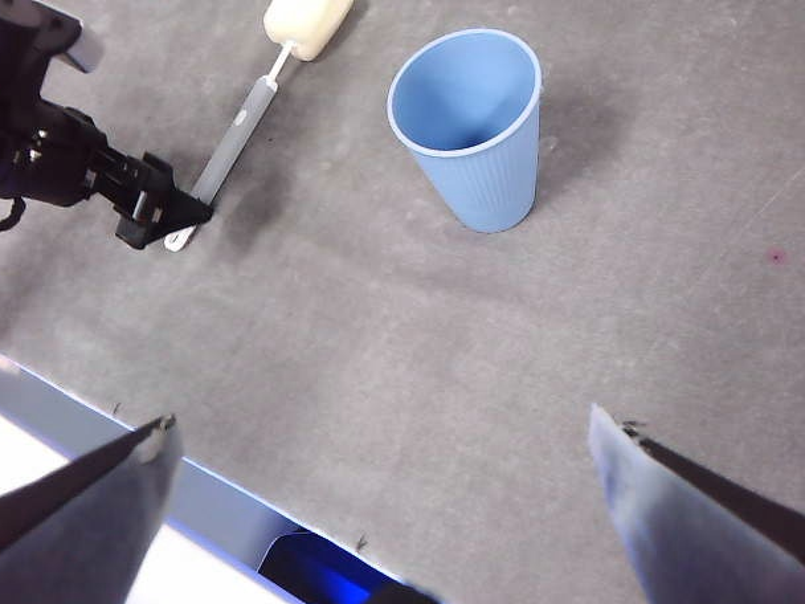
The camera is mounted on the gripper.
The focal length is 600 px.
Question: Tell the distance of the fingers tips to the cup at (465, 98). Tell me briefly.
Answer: Roughly 11 inches.

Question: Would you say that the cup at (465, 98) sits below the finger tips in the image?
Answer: No.

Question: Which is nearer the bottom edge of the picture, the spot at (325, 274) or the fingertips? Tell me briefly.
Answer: The fingertips are closer to the bottom edge than the spot at (325, 274).

